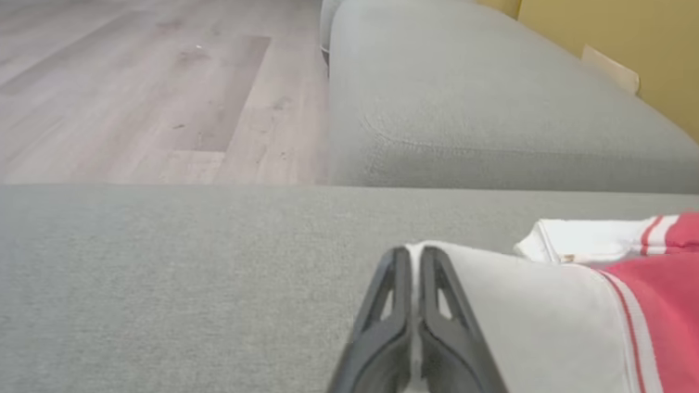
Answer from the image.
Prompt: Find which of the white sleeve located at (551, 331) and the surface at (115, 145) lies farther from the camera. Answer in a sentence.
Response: The surface at (115, 145) is further away.

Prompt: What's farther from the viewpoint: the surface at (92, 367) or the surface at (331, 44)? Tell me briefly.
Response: Looks like the surface at (331, 44).

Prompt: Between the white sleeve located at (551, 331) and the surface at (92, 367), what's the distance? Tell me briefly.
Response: Just about 208 millimetres.

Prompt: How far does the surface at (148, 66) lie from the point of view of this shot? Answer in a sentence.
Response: I'd say 1767 millimetres.

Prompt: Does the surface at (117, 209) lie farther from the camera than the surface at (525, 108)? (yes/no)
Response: no

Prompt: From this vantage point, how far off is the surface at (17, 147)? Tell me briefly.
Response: 1188 millimetres, roughly.

